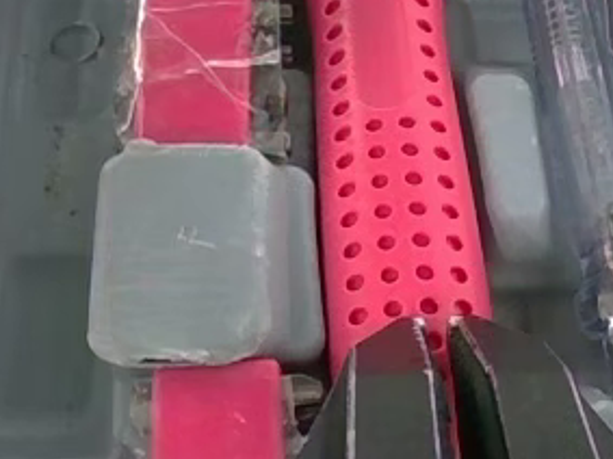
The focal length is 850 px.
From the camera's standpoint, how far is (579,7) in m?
0.13

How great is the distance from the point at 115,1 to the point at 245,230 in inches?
2.14

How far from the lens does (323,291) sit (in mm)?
112

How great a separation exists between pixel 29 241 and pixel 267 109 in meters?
0.04

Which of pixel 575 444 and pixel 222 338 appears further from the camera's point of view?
pixel 222 338

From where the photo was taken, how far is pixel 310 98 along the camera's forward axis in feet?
0.42

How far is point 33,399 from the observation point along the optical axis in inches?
4.36

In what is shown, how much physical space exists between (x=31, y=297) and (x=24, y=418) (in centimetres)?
1.7

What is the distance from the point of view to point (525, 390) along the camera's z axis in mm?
72

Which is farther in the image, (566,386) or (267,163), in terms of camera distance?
(267,163)

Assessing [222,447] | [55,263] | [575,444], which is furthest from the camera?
[55,263]

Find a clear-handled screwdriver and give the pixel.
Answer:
(585, 102)

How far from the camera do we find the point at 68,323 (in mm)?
117

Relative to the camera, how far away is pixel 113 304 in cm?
10.4

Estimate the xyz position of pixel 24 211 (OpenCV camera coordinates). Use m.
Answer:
(-0.040, -0.003, 0.124)

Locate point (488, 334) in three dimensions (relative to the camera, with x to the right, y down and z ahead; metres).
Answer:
(0.019, 0.011, 0.090)

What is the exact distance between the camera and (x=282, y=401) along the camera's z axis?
0.10 m

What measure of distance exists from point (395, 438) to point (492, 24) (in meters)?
0.09

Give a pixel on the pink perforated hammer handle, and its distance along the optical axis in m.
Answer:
(395, 102), 0.118 m
